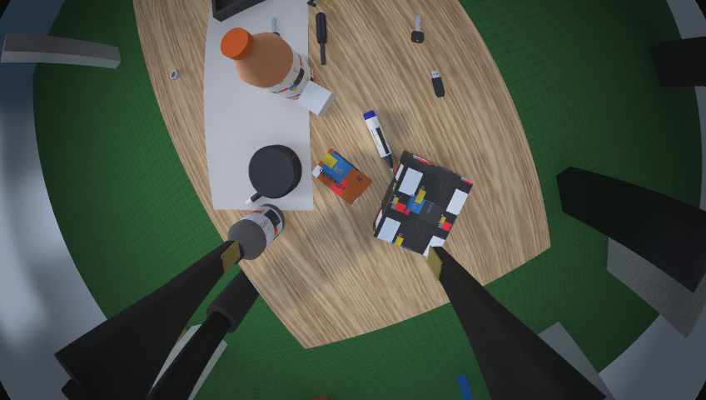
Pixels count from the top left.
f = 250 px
Which object has the greater depth, the card located at [341, 177] or the bottle located at [267, 62]?

card

Which is closer: the block located at [315, 98], the spot at [565, 193]?

block located at [315, 98]

Which is further into the scene, the spot at [337, 325] or the spot at [236, 108]?

spot at [337, 325]

Could you estimate how far the box located at [420, 204] is from the camera? (in m) Round it. Leave out the unit.

0.34

which is deeper the can located at [275, 171] or the spot at [551, 137]

spot at [551, 137]

What's the camera depth reading for the battery located at [253, 198]? (in m) Round it. Leave out the unit.

0.41

is the marker located at [379, 137] nearer to camera compared to the spot at [511, 305]

yes

